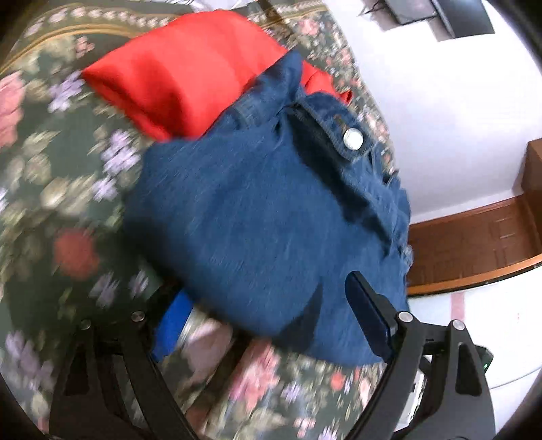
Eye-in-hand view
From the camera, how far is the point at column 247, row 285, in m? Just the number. 0.094
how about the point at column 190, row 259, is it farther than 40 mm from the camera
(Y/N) Y
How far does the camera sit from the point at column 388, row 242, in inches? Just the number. 8.0
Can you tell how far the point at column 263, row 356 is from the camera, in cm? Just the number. 12.3
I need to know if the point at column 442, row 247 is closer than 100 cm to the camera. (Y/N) N
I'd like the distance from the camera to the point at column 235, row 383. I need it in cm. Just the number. 10.3
